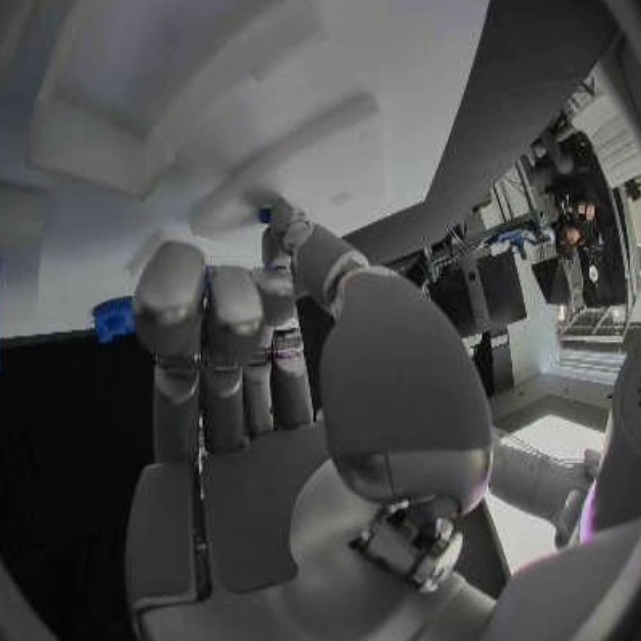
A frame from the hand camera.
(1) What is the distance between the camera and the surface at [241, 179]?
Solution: About 0.088 metres.
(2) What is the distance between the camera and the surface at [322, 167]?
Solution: About 0.098 metres.
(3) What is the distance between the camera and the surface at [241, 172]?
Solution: About 0.086 metres.
